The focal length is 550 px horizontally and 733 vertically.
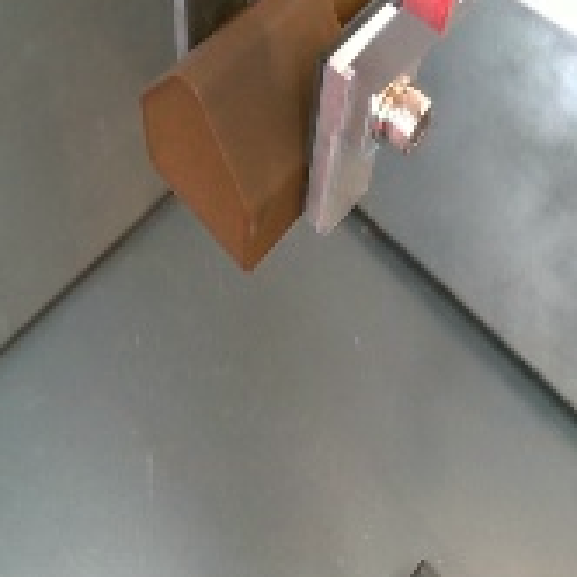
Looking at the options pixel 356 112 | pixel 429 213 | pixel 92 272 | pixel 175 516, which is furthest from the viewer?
pixel 429 213

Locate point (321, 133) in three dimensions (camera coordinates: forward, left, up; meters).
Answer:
(0.117, -0.007, 0.025)

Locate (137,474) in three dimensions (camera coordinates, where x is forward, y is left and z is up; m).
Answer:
(0.272, 0.076, -0.070)

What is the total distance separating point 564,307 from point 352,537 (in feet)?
0.492

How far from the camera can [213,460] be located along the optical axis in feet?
0.925

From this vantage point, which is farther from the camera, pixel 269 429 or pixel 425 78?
pixel 425 78

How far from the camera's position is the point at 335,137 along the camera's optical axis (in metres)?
0.115

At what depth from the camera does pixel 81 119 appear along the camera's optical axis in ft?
0.958

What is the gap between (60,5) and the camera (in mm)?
277

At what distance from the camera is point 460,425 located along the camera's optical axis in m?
0.311

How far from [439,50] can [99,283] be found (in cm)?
22.7

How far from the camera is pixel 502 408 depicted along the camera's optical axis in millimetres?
320

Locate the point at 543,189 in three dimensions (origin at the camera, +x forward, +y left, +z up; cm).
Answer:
(31.4, -14.1, 4.2)

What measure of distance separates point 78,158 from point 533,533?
0.928 ft

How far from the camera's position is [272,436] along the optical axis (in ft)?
0.958

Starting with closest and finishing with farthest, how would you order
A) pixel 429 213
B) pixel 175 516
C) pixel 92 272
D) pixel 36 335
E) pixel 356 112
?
pixel 356 112 → pixel 175 516 → pixel 36 335 → pixel 92 272 → pixel 429 213

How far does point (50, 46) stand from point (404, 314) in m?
0.232

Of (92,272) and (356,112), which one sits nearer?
(356,112)

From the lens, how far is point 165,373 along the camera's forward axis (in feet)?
0.970

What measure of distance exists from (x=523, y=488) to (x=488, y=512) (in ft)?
0.077

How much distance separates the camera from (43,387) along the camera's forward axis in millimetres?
281

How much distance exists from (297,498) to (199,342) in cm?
8.2
